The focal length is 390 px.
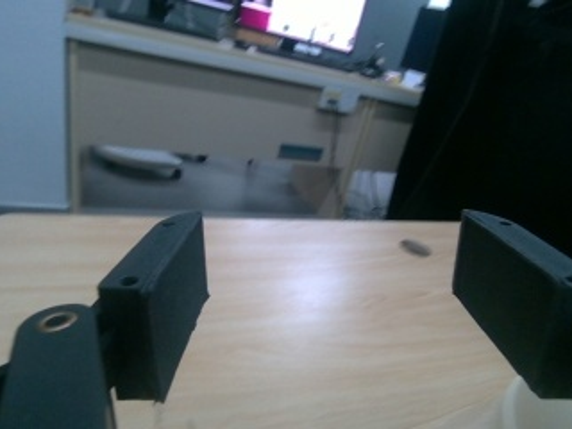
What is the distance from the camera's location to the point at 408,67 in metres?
2.26

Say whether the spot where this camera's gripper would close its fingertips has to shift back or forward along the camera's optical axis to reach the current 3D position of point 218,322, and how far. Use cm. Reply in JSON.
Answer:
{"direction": "forward", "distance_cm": 24.5}

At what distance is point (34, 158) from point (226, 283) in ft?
4.02

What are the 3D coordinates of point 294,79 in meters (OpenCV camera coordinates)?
(0.032, -0.530, 1.524)

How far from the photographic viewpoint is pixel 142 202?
1.74 m

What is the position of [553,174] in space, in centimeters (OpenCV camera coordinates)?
(92.9, -14.0, 132.6)

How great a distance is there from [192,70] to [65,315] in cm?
145.4

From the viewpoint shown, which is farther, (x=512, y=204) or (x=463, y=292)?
(x=512, y=204)

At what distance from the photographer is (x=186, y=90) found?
141.1 centimetres

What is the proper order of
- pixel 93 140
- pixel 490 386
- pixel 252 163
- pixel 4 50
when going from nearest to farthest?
1. pixel 490 386
2. pixel 4 50
3. pixel 93 140
4. pixel 252 163

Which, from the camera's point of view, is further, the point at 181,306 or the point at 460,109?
the point at 460,109

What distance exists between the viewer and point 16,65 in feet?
3.85

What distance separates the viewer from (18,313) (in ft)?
1.03

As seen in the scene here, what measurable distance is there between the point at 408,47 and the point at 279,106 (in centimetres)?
114.3

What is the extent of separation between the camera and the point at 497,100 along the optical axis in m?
1.48

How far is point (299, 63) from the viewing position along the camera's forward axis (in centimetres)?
160.0

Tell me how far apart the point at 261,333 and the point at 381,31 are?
4812mm

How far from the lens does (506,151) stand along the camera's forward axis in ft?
4.86

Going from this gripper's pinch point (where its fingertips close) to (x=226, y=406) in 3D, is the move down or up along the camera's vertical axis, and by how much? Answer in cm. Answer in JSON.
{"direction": "down", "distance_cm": 13.3}

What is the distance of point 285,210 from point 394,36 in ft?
11.45

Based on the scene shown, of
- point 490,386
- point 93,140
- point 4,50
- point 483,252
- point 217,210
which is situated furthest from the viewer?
point 217,210

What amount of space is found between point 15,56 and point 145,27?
45.1 cm

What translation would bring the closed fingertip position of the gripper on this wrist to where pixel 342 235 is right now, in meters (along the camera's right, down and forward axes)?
(0.073, 0.023, 0.468)

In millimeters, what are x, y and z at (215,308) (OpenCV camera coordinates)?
(-68, 91, 375)

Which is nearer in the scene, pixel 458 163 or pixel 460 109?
pixel 460 109

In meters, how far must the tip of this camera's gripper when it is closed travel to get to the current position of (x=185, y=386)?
0.23

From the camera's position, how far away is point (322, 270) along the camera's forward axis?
0.48m
